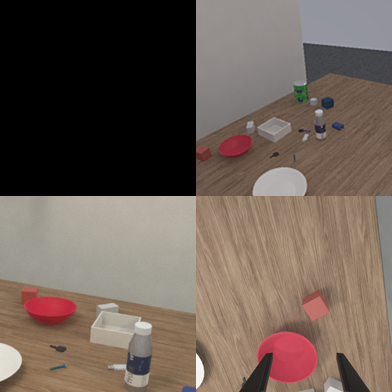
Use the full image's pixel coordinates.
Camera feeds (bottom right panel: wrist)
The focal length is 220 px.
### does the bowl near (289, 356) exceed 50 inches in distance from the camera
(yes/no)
no

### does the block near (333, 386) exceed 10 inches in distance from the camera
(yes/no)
yes

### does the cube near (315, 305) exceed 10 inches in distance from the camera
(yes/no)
yes

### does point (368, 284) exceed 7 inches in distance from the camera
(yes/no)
yes

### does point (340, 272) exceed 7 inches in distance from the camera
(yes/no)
yes

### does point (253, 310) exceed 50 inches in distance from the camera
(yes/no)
no

